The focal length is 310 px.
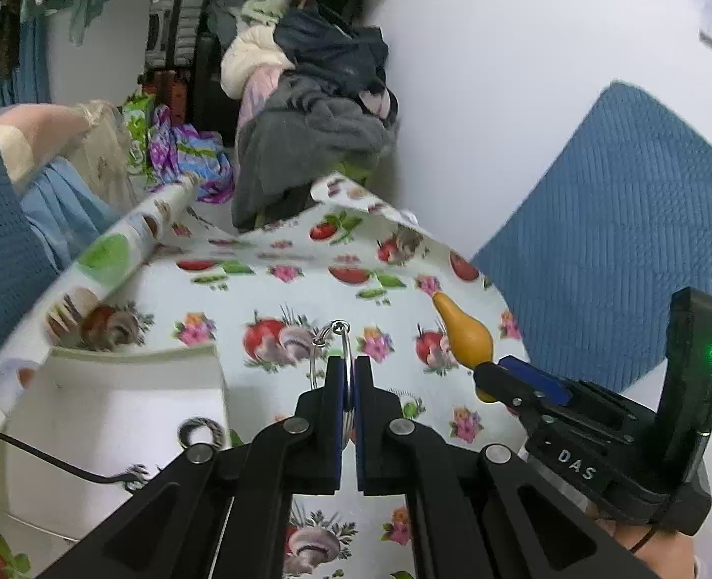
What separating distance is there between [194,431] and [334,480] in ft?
0.950

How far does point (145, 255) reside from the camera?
39.5cm

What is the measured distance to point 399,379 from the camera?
1.332 ft

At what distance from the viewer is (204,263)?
0.436 metres

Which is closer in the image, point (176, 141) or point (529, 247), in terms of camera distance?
point (529, 247)

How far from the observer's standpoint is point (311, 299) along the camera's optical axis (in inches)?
17.29

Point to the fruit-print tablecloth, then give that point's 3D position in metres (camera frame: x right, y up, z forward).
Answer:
(270, 296), at (-0.118, -0.010, 0.420)

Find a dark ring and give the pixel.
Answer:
[202,432]

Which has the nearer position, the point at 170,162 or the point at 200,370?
the point at 200,370

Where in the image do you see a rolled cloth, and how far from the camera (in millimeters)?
[139,245], 371 millimeters

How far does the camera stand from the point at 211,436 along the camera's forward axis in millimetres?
277

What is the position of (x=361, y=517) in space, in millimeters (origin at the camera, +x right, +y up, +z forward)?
(8, -248, 272)

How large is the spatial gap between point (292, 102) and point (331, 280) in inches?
19.38

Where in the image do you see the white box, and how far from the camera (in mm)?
(114, 407), 255 mm

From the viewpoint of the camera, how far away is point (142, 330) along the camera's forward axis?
1.076ft

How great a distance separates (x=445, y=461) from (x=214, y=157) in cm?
132.7

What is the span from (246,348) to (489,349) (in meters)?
0.282

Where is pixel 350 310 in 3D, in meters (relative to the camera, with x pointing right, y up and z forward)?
(-0.008, -0.030, 0.450)

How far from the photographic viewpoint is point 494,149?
578 mm

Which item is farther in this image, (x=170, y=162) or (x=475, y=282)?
(x=170, y=162)

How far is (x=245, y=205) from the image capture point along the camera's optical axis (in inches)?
35.29

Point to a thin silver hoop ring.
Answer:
(331, 339)
